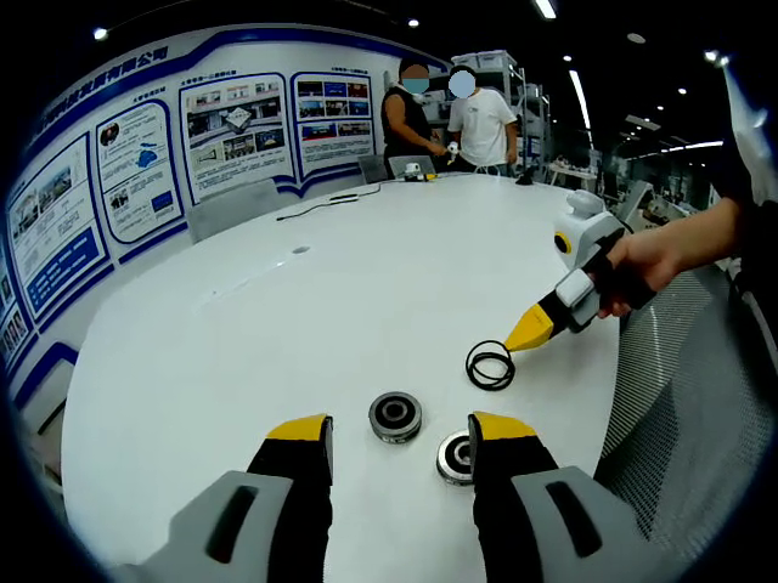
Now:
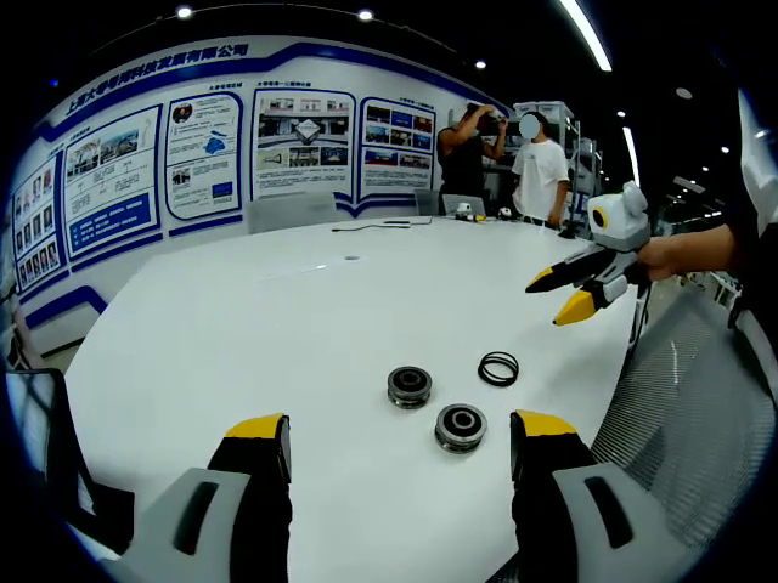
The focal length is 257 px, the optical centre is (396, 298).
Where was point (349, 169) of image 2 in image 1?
[287, 149]
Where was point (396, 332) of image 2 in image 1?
[366, 341]
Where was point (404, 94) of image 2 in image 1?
[334, 63]
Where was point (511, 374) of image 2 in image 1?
[505, 371]
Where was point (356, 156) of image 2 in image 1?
[293, 134]
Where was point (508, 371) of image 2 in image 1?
[502, 367]
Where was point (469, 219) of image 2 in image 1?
[420, 179]
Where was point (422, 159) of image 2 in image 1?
[361, 125]
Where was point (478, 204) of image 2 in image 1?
[426, 162]
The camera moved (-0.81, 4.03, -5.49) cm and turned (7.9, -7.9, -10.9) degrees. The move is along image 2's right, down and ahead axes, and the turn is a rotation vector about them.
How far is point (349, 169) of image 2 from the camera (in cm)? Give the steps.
Same point in image 1: (287, 149)
Lens distortion: too large to triangulate
Depth ~ 217.5 cm
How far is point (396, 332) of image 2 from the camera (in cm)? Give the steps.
Same point in image 1: (366, 341)
Lens distortion: small
With the camera's turn undone = (366, 341) rotated by (-7.9, 7.9, 10.9) degrees = (390, 375)
Parallax in y = 375 - 332 = 43 px
Pixels from centre = 375 - 298 = 77 px
Depth = (focal length * move down - pixels from centre * move ahead) / parallax = (257 * 4.03 - 77 * (-5.49)) / 43 = (1035.71 - (-422.73)) / 43 = 1458.44 / 43 = 33.9 cm
